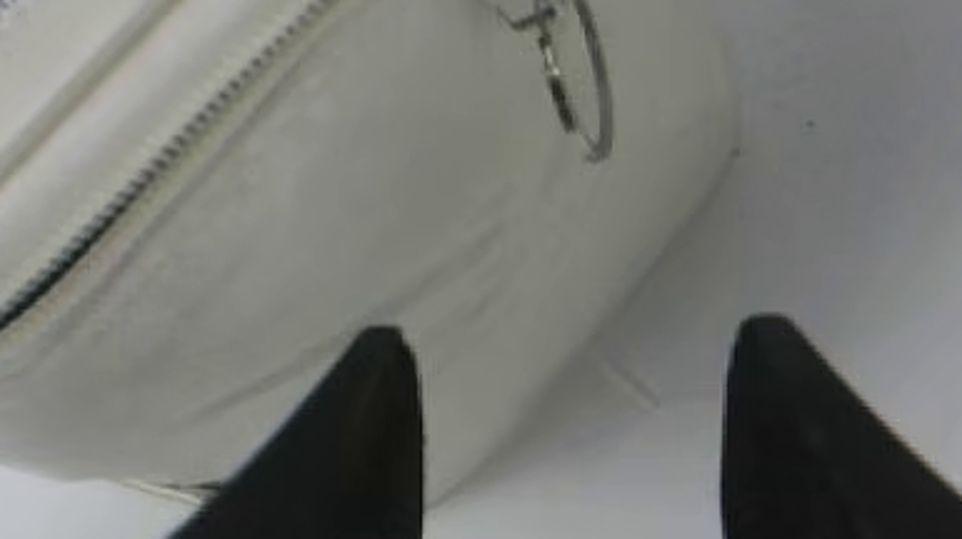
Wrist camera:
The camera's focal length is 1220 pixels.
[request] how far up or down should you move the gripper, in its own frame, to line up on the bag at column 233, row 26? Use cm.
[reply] 3 centimeters up
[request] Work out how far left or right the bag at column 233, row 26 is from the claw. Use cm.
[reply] 4 centimeters to the left
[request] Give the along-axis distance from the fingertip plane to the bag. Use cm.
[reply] 3 centimeters
